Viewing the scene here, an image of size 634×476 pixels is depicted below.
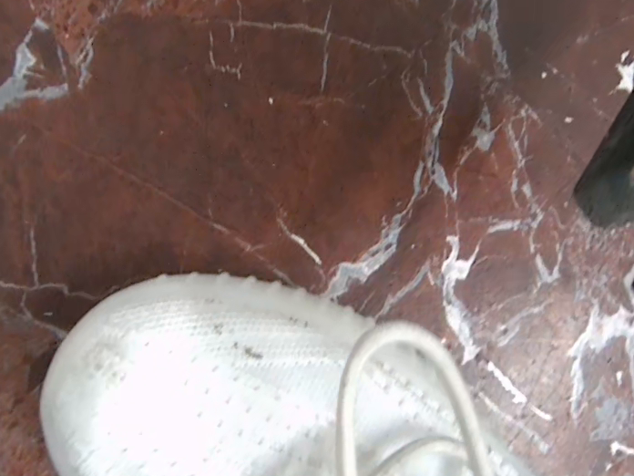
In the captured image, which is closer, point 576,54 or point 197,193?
point 197,193

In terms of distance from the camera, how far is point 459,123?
23.2 centimetres

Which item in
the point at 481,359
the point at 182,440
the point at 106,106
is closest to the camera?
the point at 182,440

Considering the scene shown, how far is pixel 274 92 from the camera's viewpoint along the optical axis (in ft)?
0.702

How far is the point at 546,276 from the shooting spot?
23.4cm

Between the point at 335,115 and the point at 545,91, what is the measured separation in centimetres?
8.6

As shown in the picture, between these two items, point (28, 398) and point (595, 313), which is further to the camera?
point (595, 313)

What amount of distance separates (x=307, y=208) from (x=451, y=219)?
0.054 meters

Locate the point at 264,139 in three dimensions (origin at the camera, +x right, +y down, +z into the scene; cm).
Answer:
(-1.8, -3.1, 21.1)

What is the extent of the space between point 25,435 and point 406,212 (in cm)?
14.3

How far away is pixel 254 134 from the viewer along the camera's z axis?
0.210 m

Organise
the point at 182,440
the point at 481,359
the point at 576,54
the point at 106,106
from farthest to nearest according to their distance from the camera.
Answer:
the point at 576,54, the point at 481,359, the point at 106,106, the point at 182,440

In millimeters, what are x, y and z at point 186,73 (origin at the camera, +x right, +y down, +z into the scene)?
(-44, -51, 206)

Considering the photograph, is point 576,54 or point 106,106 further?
point 576,54

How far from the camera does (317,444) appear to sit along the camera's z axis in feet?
0.575

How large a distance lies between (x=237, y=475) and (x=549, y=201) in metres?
0.150

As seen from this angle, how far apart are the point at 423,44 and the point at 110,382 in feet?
0.513

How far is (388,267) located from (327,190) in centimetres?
3.3

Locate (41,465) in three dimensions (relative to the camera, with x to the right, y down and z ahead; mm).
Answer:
(-84, 65, 179)

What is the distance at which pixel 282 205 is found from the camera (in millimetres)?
210

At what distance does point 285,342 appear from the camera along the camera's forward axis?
17.5cm

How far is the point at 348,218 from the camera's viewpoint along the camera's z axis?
0.216 meters

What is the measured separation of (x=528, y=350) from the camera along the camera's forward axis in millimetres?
228
